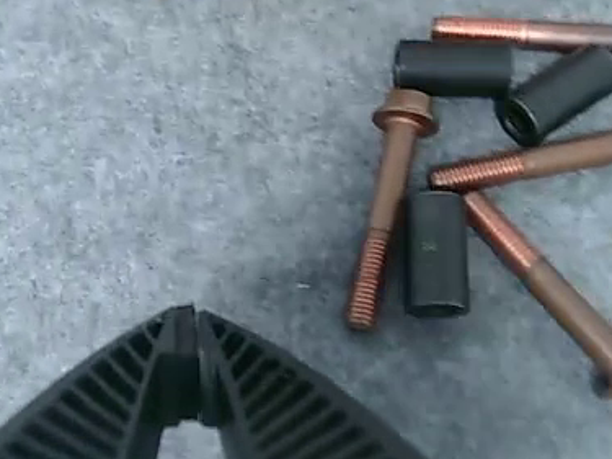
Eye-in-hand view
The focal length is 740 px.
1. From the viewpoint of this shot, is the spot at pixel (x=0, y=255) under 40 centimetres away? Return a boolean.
True
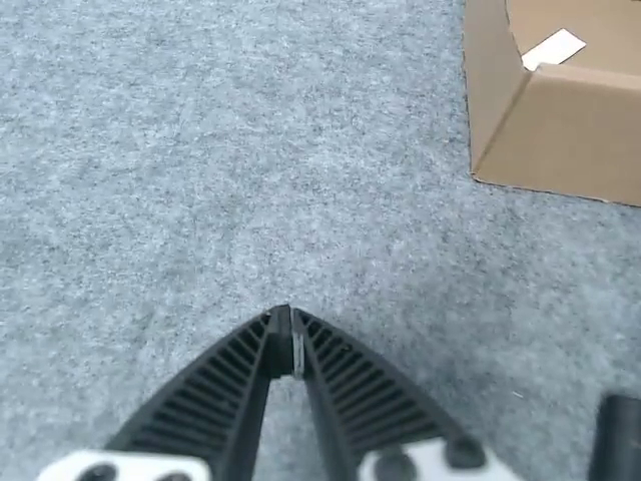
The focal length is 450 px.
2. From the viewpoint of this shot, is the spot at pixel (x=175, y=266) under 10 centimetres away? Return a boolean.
False
